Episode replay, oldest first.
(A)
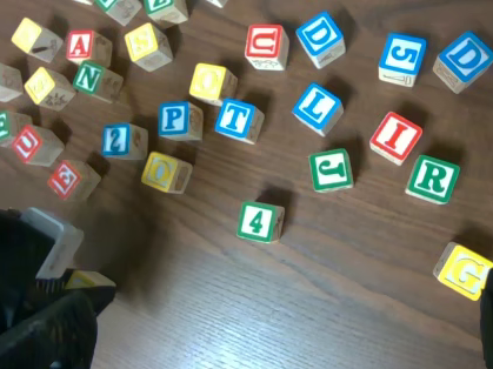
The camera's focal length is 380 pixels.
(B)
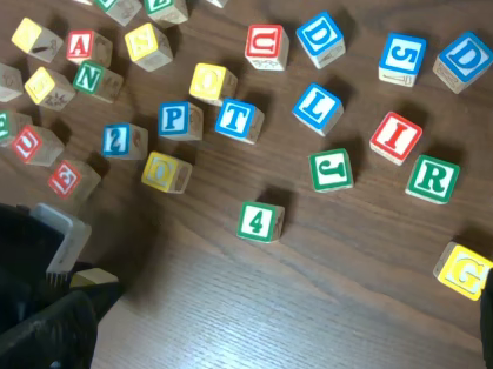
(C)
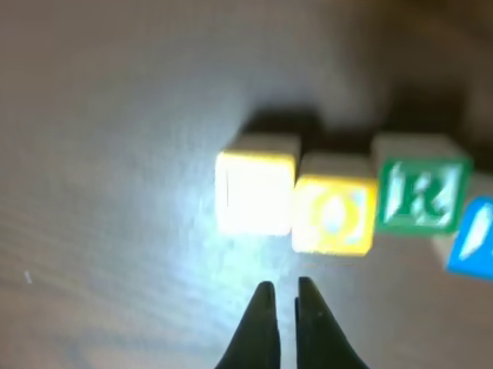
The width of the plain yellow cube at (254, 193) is 0.029 m.
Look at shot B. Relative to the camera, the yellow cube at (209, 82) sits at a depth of 0.340 m.
